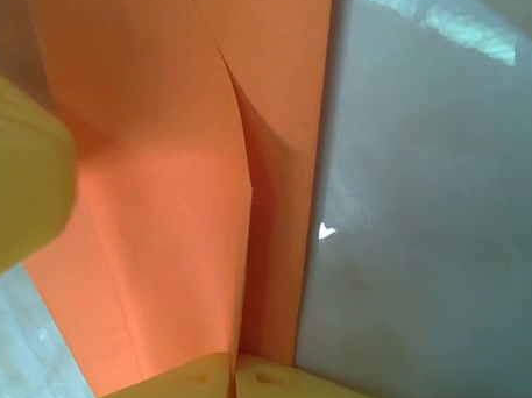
Q: How far would my fingertips travel in a straight line to get to the orange paper located at (179, 28) in inches? Answer in a sentence.
A: Right now, the orange paper located at (179, 28) is 2.6 inches from the gripper tips.
